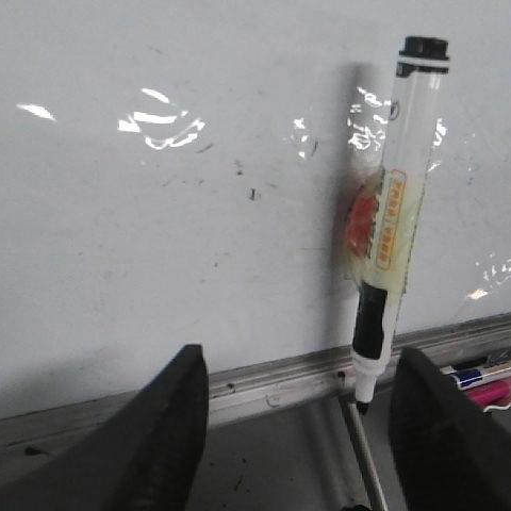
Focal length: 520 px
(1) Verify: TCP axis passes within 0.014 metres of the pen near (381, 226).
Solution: no
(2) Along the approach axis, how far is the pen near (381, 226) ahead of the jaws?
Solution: roughly 0.064 metres
